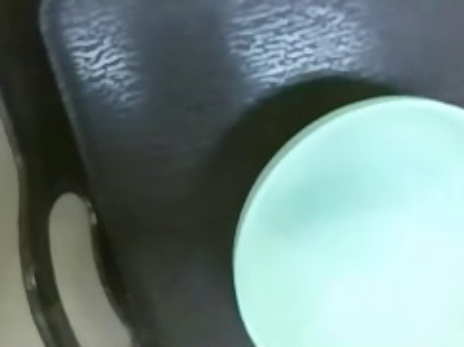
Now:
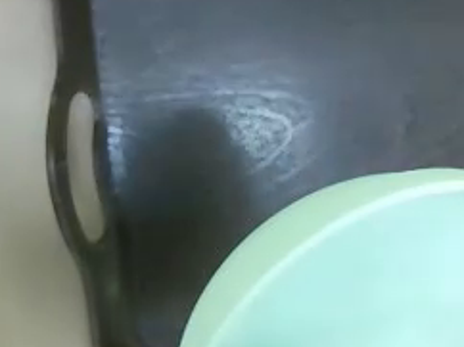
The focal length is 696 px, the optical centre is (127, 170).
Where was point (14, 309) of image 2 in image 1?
out of view
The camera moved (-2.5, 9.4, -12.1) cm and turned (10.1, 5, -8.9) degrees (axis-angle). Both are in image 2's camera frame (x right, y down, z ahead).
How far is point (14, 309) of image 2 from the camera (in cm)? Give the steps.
Same point in image 1: out of view, so can't triangulate
Depth ~ 41.1 cm
